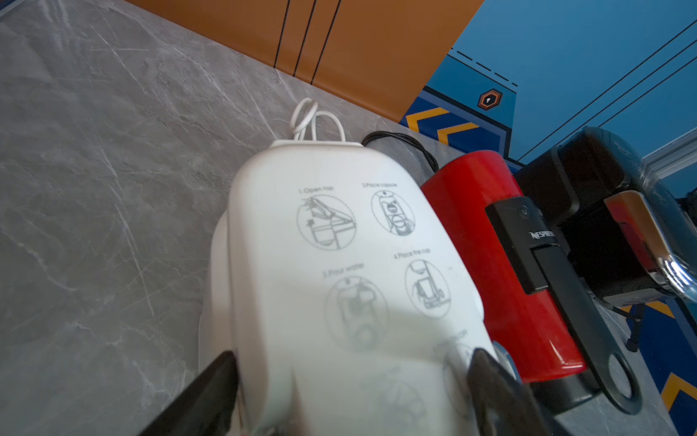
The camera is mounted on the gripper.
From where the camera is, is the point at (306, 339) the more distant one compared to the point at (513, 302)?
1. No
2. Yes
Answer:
1.
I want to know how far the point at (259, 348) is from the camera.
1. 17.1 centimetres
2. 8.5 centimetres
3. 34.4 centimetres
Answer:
2.
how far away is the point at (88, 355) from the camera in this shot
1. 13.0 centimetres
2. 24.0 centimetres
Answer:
2.
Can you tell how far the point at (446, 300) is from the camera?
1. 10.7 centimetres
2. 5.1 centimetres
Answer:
1.
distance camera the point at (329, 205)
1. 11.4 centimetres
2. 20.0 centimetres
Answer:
1.
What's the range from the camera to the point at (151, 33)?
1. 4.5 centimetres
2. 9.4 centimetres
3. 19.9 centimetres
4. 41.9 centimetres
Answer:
4.
